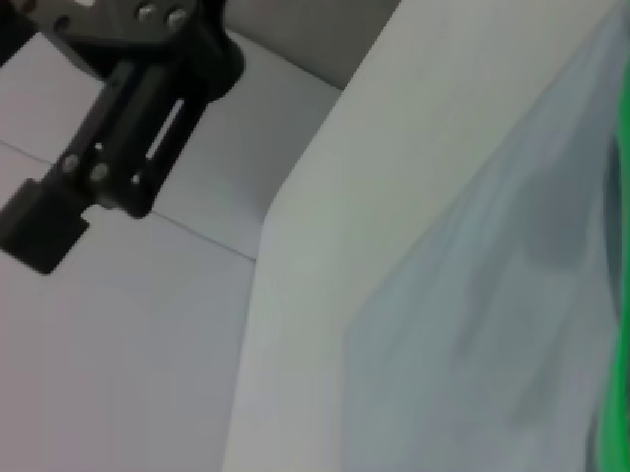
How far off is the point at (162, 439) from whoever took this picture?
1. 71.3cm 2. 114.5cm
1
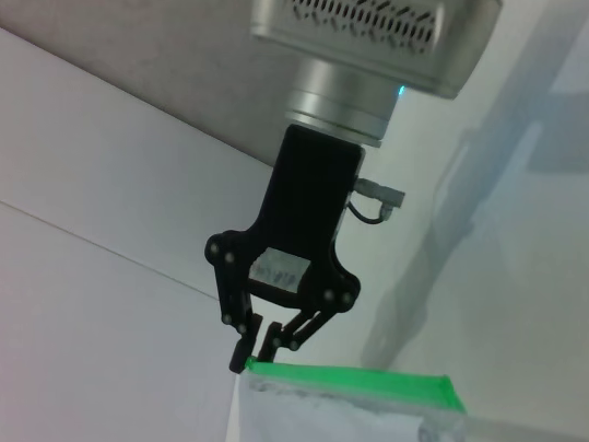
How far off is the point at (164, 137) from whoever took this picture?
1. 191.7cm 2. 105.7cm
2
